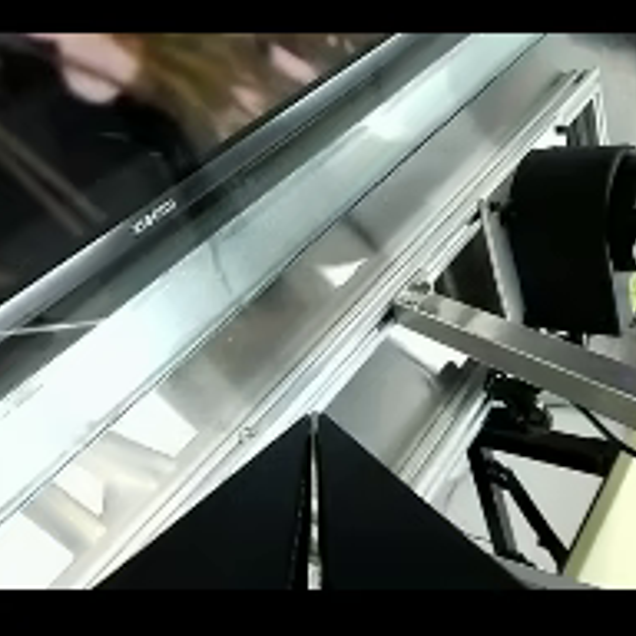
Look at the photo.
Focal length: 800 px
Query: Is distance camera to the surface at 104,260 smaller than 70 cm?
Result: Yes.
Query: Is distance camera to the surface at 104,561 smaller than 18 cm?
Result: No.
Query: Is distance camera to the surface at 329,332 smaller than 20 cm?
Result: No.
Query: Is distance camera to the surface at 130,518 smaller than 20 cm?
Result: No.
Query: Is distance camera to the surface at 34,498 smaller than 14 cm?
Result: No.
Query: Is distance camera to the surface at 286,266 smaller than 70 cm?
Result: Yes.
